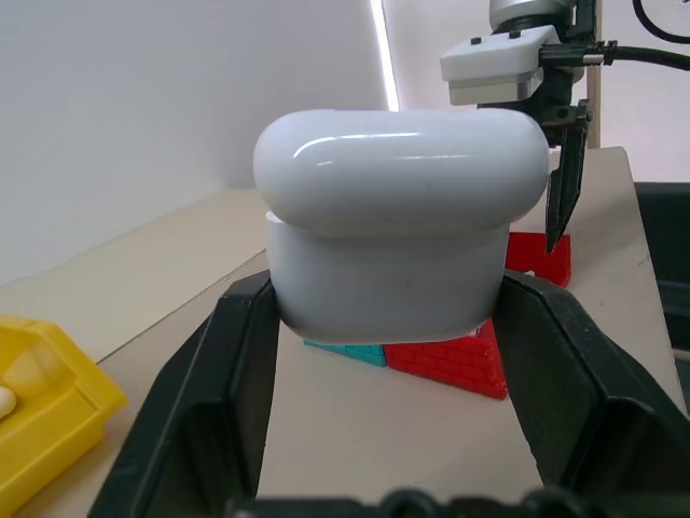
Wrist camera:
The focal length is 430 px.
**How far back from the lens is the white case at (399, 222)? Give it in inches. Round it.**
Somewhere near 3 in.

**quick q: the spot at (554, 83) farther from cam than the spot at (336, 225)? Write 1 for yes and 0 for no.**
1

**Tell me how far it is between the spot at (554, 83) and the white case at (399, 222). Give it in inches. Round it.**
8 in

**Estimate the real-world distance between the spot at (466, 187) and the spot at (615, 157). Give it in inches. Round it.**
Looks like 25 in.

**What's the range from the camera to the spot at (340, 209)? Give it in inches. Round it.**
Looks like 3 in.

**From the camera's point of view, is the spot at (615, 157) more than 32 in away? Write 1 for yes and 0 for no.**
0

